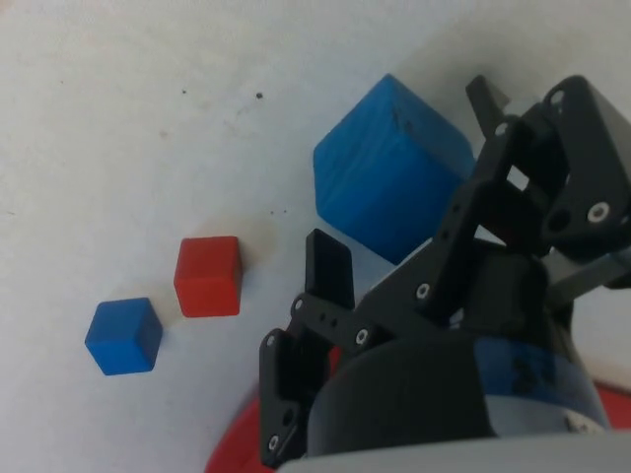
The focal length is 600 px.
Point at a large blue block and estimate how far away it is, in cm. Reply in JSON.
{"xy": [390, 165], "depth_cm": 22.0}
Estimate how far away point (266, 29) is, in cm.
23.4
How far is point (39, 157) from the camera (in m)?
0.271
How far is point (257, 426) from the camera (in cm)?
37.0
